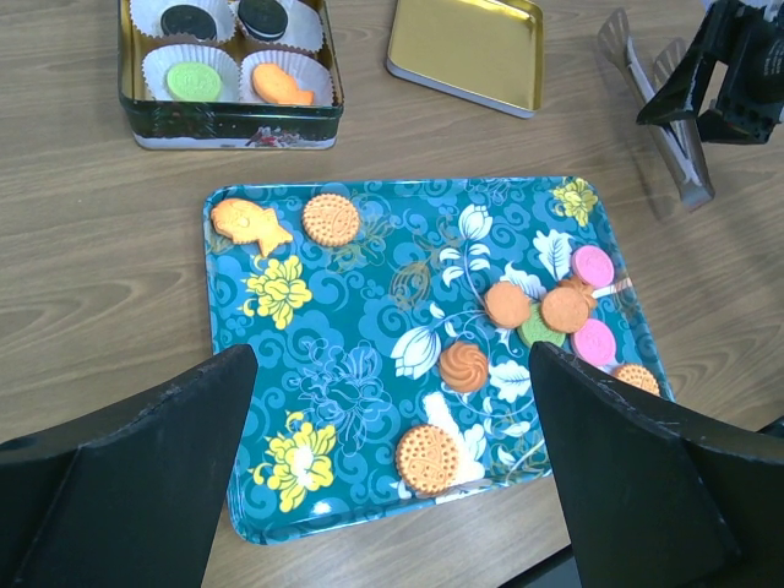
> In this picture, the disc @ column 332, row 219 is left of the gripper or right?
I'd say left.
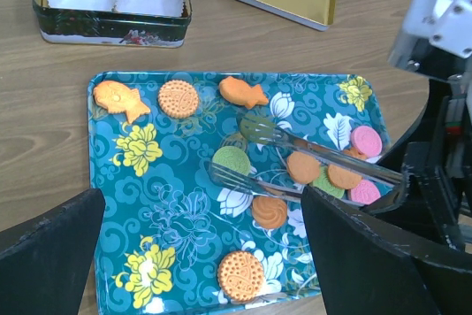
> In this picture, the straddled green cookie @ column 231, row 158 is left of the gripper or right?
I'd say right.
